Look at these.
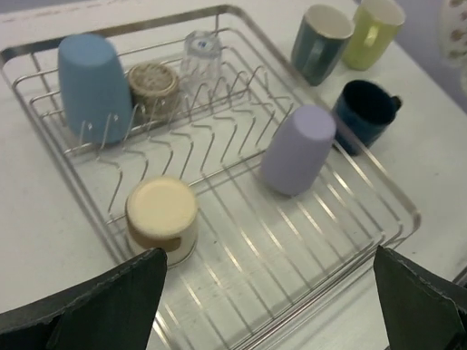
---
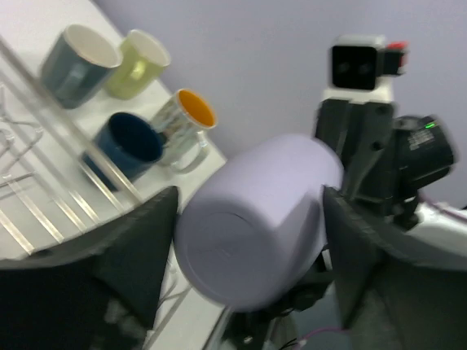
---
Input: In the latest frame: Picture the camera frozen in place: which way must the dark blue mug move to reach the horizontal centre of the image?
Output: Right
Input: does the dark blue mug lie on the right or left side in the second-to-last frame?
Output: Right
